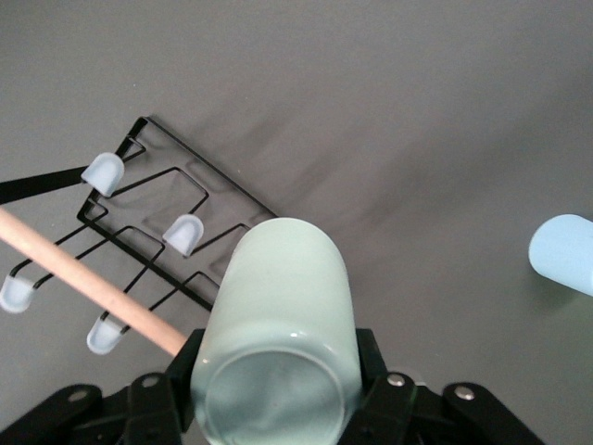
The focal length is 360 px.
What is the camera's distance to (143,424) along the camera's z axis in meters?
0.088

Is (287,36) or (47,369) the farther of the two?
(47,369)

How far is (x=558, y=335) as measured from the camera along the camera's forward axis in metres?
0.426

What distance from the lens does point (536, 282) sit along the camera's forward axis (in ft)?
1.338

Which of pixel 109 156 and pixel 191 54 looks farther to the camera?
pixel 191 54

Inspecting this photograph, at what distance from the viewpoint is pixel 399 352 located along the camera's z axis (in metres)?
0.426

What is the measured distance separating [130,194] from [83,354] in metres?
0.205

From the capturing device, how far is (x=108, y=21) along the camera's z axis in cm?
33.2

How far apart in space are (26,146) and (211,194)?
0.191 metres

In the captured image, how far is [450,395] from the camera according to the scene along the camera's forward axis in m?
0.104

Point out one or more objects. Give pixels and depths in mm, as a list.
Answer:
- green cup (278, 316): 119 mm
- light blue cup (563, 252): 354 mm
- rack (184, 234): 228 mm

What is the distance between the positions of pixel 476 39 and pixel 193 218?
0.317 m

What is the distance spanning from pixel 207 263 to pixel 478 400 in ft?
1.085

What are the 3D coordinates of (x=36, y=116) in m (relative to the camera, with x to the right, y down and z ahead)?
(-0.260, -0.107, 0.352)

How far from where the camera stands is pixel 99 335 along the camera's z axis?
0.796ft

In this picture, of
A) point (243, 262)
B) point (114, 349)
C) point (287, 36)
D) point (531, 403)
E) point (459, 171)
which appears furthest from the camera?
point (531, 403)

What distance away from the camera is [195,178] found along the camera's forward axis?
37.0cm

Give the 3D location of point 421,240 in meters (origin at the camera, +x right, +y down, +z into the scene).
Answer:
(0.134, 0.018, 0.392)
